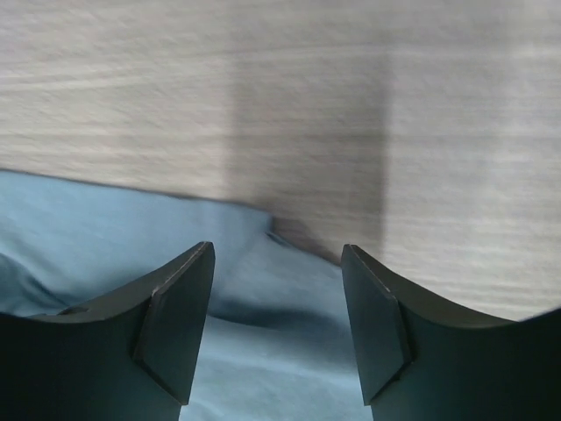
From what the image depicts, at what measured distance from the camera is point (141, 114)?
0.550ft

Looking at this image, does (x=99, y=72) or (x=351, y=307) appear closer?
(x=351, y=307)

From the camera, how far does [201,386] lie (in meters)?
0.191

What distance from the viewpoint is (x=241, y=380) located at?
190mm

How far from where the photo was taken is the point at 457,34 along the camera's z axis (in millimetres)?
129

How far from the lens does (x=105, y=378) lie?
62 mm

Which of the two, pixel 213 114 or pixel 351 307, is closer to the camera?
pixel 351 307

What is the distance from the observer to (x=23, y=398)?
0.150ft

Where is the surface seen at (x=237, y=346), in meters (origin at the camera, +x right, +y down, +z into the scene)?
(-0.022, 0.069, 0.173)

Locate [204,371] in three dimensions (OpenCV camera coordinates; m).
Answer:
(-0.042, 0.089, 0.187)

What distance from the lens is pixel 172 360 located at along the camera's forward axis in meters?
0.095

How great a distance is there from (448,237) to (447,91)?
6.2cm

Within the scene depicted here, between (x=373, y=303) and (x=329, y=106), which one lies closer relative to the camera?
(x=373, y=303)

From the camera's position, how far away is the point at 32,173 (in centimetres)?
19.4

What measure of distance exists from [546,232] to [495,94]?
0.204 ft

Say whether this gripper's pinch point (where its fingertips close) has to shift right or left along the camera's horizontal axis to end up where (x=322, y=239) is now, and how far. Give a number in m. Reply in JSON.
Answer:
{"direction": "right", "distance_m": 0.022}

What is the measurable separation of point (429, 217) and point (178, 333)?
4.47 inches

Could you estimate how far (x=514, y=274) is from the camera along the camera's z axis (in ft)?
0.493

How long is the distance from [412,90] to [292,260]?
9.4cm

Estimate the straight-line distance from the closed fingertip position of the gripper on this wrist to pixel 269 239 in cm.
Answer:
2.2

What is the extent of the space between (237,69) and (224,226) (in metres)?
0.075

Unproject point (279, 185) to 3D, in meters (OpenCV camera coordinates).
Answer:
(-0.001, -0.012, 0.162)

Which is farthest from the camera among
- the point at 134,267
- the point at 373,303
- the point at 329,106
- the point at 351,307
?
the point at 134,267

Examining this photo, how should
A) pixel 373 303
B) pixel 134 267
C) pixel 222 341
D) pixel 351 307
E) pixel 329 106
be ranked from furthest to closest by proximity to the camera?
pixel 134 267, pixel 222 341, pixel 329 106, pixel 351 307, pixel 373 303

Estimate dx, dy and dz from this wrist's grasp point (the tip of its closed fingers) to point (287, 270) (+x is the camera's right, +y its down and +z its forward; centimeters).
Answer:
(0.5, 1.3, 2.5)

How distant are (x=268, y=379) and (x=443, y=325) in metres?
0.156

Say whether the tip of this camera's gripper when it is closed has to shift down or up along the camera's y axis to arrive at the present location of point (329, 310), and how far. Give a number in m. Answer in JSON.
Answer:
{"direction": "down", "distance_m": 0.033}
